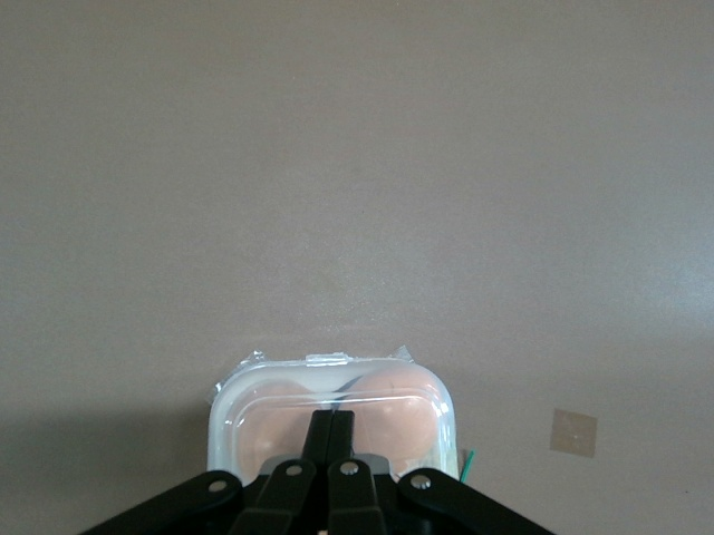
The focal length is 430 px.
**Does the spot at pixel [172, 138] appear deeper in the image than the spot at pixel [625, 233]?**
no

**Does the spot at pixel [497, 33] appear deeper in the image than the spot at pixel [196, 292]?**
yes

